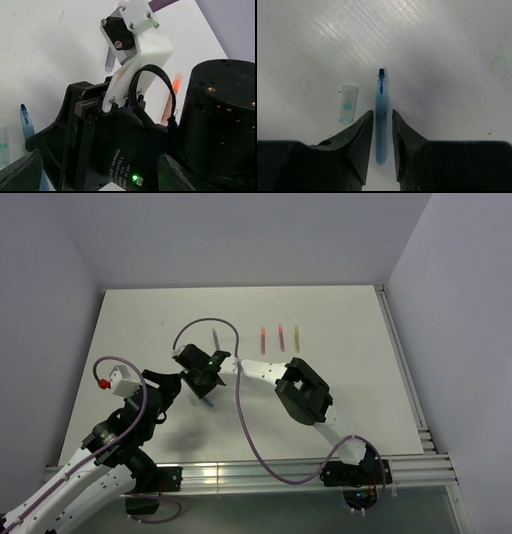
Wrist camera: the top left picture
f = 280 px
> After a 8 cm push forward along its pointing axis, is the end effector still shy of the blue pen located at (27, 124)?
Yes
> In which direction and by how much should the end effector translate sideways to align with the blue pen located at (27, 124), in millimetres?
88 mm left
